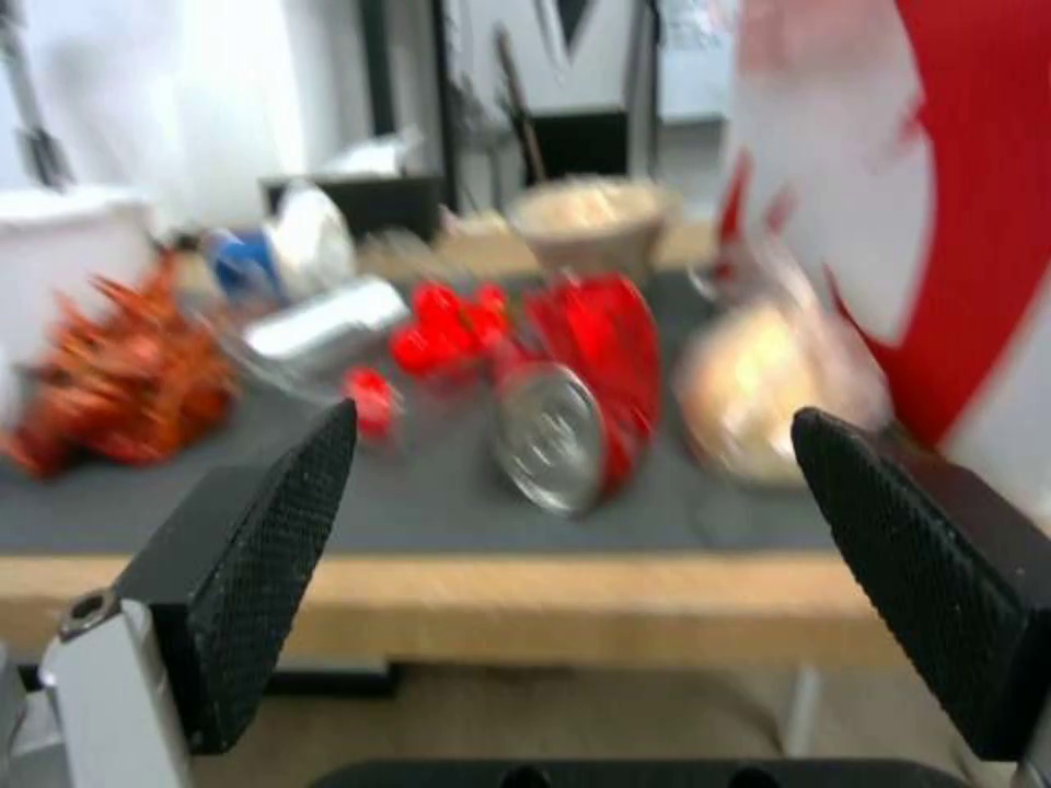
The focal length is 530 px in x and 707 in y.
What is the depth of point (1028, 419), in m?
0.214
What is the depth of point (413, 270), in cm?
62.3
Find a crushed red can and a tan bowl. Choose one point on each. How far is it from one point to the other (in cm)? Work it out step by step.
Crushed red can: pixel (581, 337), depth ≈ 29.4 cm
Tan bowl: pixel (586, 236), depth ≈ 38.8 cm
Gap in the image plane ≈ 6.4 cm
Depth gap = 38.8 − 29.4 = 9.4 cm
Distance = √(gap in the image plane² + depth gap²) = √(6.4² + 9.4²) = 11.4 cm
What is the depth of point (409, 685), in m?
1.164
